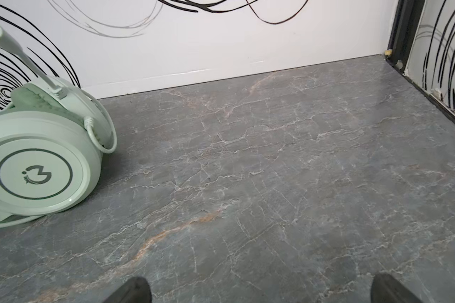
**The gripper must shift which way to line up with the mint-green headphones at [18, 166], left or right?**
left

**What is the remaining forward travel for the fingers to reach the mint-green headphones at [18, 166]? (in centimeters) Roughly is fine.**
Approx. 12 cm.

